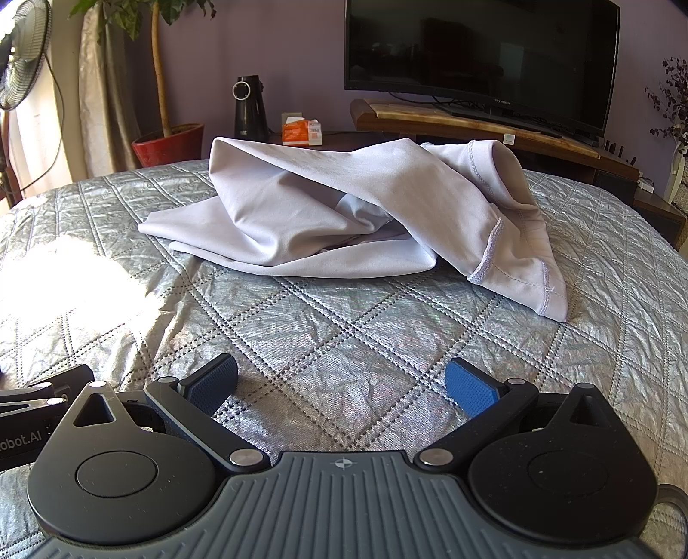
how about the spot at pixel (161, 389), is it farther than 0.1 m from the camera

nope

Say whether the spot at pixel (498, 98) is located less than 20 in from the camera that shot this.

nope

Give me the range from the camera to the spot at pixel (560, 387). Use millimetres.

approx. 123 mm

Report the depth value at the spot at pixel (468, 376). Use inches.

approx. 4.3 in

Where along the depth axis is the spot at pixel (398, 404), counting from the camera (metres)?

approx. 0.124 m

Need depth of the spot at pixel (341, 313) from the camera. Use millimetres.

approx. 167 mm

